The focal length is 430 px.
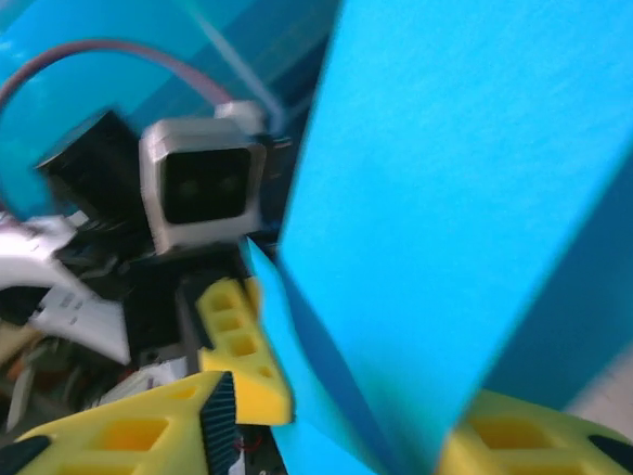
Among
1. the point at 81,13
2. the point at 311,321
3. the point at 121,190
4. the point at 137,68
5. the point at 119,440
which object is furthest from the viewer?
the point at 137,68

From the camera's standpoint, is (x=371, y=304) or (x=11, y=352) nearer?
(x=371, y=304)

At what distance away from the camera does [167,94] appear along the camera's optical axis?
651mm

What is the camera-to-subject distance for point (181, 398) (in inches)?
2.98

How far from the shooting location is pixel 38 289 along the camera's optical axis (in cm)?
46.9

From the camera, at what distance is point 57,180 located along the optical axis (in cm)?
23.6

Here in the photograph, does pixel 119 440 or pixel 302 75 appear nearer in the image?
pixel 119 440

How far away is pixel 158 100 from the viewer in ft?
2.13

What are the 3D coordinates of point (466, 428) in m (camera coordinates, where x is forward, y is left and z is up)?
(0.065, -0.023, -0.029)

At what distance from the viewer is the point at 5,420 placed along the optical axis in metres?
1.90

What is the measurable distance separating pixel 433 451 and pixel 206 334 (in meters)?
0.11

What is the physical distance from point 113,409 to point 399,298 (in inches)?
2.11

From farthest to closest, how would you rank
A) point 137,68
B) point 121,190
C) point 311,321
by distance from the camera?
1. point 137,68
2. point 121,190
3. point 311,321

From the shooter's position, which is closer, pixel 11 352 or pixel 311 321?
pixel 311 321

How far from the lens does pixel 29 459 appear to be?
57mm

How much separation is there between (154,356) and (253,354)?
0.09m

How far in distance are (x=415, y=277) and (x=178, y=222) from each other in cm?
14.3

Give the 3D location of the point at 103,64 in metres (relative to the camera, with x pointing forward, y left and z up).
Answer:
(0.605, 0.310, 0.252)

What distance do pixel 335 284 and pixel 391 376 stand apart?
0.096 ft

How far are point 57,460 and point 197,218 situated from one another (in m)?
0.15

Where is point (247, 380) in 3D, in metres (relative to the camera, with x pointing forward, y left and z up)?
(0.147, 0.024, -0.050)

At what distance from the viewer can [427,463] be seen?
0.07 meters

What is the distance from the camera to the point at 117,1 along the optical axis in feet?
1.83
